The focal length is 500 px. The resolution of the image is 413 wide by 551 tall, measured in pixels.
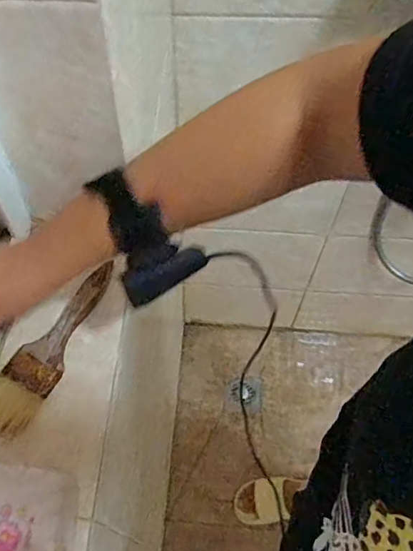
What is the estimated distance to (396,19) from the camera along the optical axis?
2.111ft

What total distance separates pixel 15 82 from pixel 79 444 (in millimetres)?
282

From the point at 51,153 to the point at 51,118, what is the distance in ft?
0.127

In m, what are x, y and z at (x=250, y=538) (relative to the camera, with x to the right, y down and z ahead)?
(0.096, 0.624, 1.151)

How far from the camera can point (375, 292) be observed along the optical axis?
118.3 centimetres

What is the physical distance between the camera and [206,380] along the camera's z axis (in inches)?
50.95

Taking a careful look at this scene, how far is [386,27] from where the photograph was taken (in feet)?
2.132

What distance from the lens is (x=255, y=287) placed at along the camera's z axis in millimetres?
1166

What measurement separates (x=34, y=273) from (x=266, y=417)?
1.011 meters

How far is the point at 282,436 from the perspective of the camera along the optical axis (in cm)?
124.3

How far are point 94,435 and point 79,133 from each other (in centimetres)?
24.6

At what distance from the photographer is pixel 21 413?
0.397 m

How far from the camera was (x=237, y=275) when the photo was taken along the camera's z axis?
114.5 centimetres

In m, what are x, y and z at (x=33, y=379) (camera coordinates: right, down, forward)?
(-0.147, 0.089, 0.406)

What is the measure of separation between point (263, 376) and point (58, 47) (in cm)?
106.8

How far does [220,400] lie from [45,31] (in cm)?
107.3

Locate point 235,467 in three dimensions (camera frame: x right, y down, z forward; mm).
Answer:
(64, 480, 1221)

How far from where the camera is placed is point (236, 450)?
4.071ft
